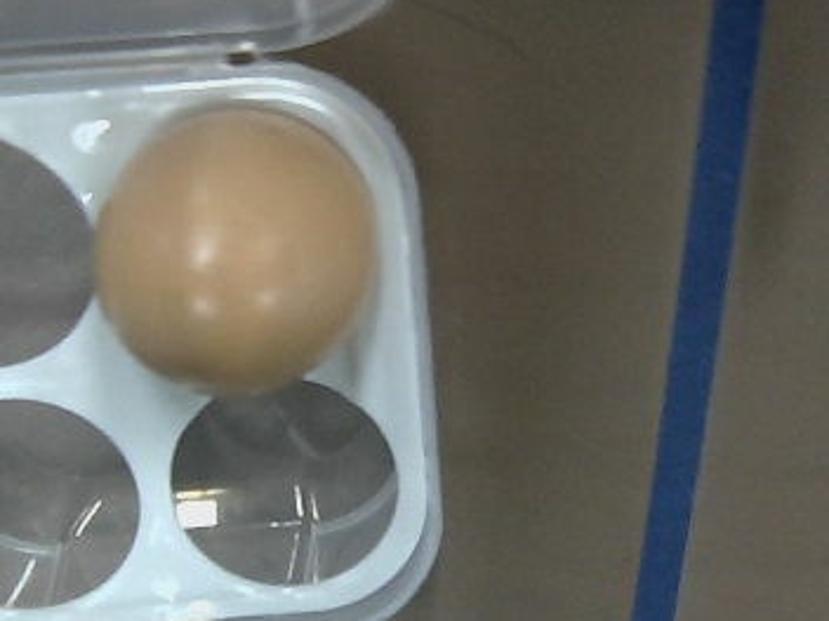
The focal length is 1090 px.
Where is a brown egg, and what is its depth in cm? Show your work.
Position in the image: (239, 231)
Edges: (140, 154), (333, 347)
Apparent size = sqrt((333 - 140)^2 + (347 - 154)^2) = 273 px
Physical size ≈ 4.2 cm
Depth = focal length * physical size / apparent size = 1090 * 4.2 / 273 = 16.8 cm
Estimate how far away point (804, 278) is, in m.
0.224
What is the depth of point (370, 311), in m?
0.195
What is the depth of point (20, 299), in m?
0.207
